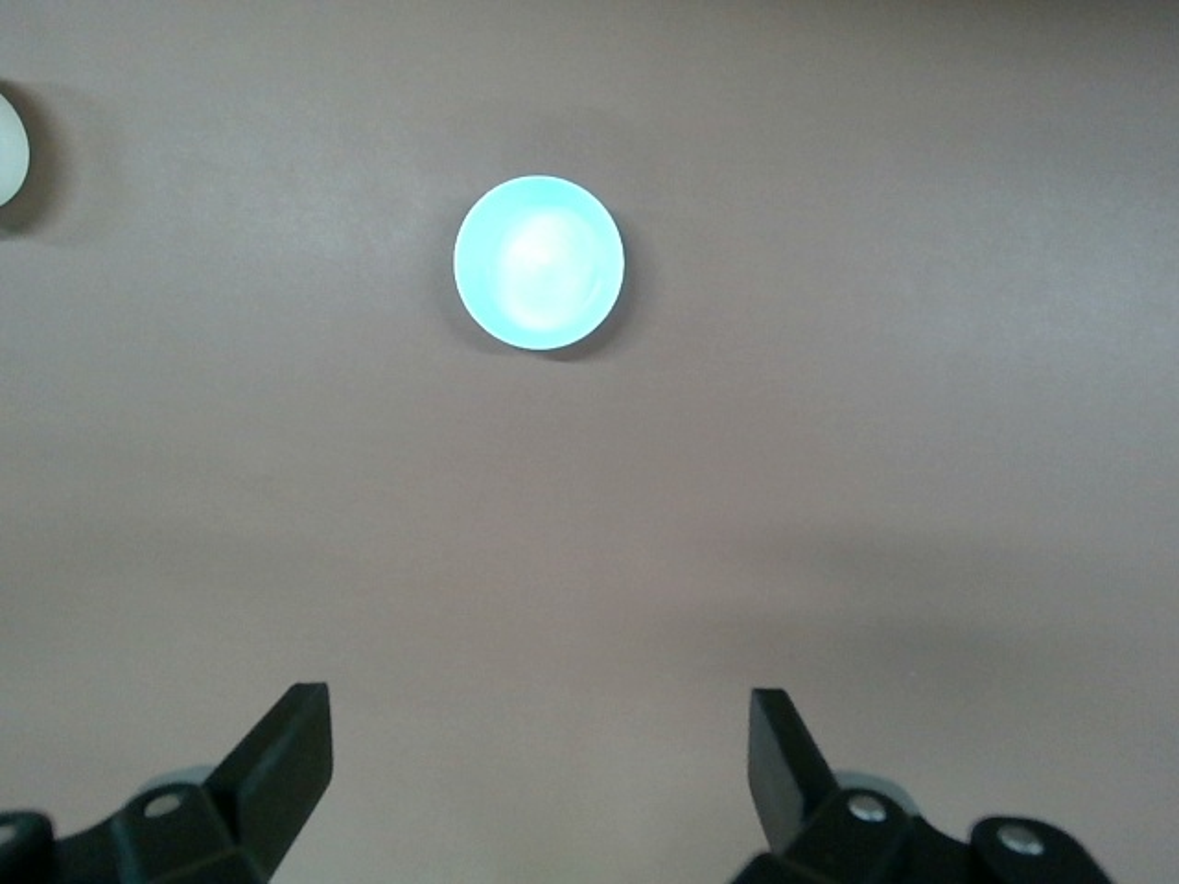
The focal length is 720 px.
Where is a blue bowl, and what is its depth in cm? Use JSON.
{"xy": [538, 247], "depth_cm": 53.5}
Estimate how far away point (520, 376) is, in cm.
55.7
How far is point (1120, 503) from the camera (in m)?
0.56
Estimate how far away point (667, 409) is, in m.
0.56
